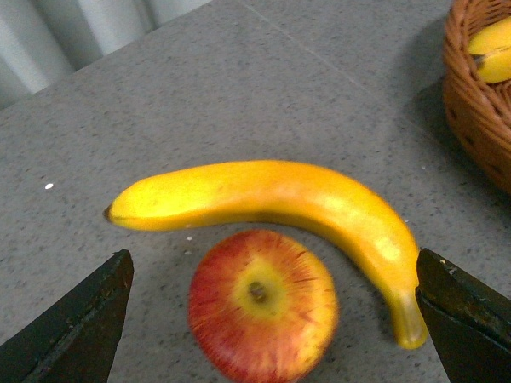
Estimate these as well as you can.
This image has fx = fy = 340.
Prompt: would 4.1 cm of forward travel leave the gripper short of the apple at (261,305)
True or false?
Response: False

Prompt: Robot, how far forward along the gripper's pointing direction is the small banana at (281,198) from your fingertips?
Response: 8.4 cm

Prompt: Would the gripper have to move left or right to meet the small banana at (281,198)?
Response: Right

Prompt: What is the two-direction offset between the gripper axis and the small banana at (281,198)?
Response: Right: 1.5 cm / down: 3.3 cm

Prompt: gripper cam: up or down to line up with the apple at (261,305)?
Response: Down

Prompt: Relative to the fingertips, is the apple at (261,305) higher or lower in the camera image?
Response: Lower

